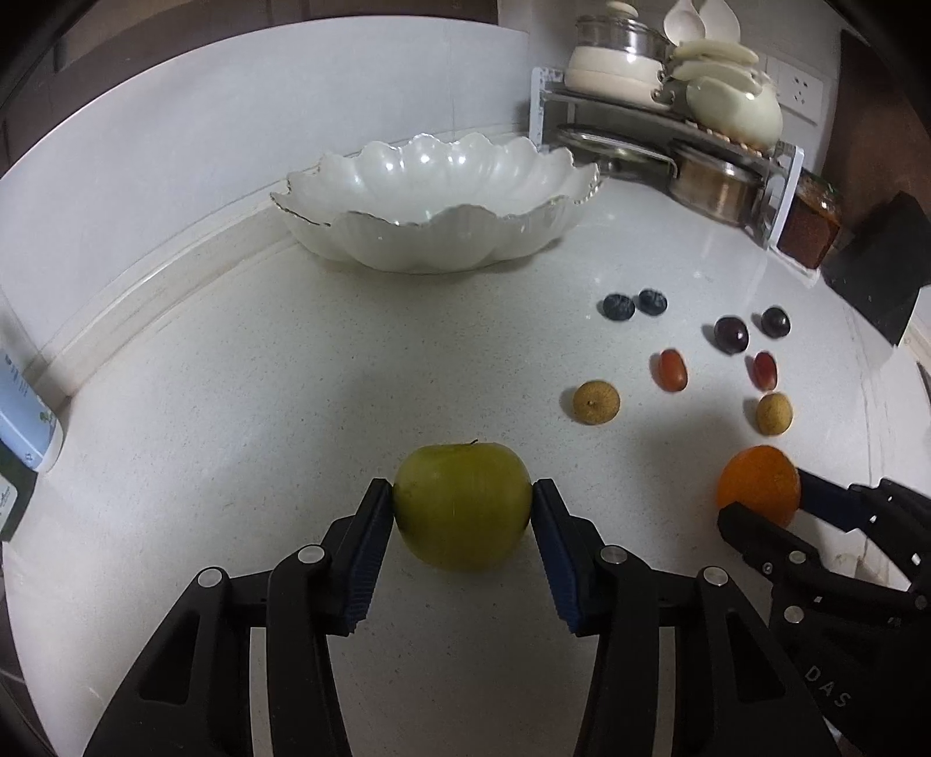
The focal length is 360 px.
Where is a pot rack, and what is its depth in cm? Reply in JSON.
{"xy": [657, 130], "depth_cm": 45.6}
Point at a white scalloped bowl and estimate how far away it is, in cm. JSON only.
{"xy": [425, 206], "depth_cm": 33.3}
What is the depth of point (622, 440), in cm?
16.4
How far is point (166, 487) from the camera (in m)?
0.148
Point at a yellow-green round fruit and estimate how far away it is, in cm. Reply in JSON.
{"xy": [460, 498], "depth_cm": 10.1}
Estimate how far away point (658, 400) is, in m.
0.179
